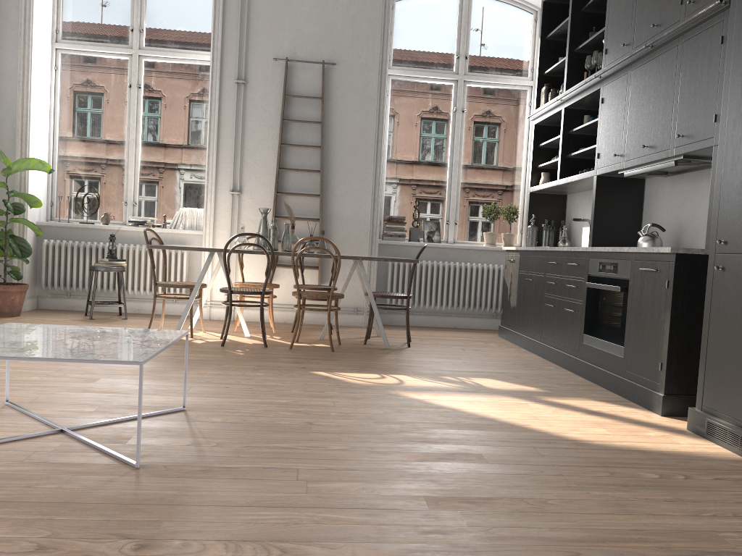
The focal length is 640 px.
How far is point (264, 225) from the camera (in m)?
5.834
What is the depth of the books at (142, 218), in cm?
707.5
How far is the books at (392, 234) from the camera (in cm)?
730.8
